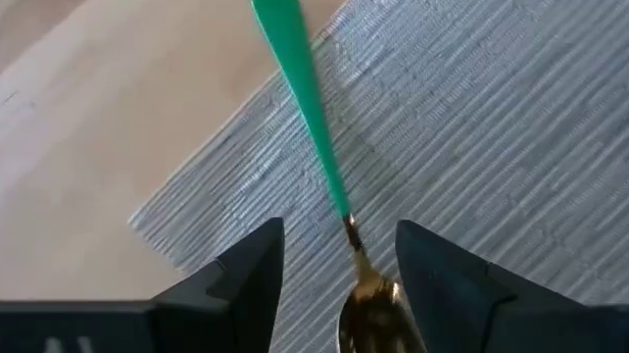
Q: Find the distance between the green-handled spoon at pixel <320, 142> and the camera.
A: Looking through the camera, the green-handled spoon at pixel <320, 142> is about 12.7 centimetres away.
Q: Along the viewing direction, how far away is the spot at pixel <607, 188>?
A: Relative to the camera, the spot at pixel <607, 188> sits at a depth of 11.6 centimetres.
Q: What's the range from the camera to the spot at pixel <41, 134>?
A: The photo places the spot at pixel <41, 134> at a depth of 13.9 centimetres.
